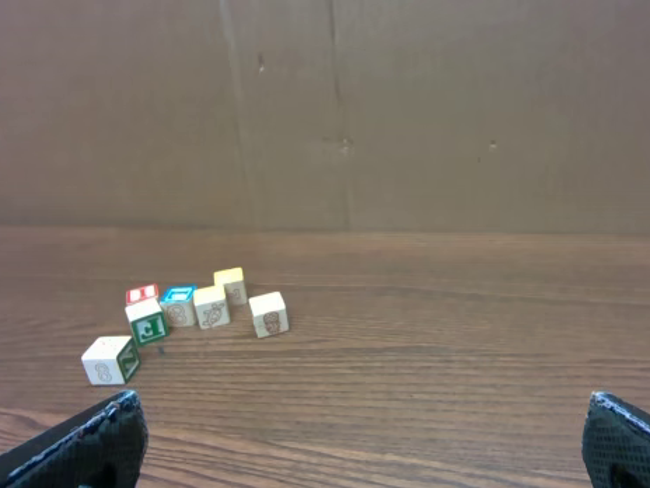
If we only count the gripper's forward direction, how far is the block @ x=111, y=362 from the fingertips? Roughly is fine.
Approximately 0.23 m.
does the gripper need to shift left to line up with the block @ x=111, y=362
Yes.
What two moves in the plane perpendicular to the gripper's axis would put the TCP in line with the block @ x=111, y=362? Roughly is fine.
Left 0.21 m, then down 0.17 m.
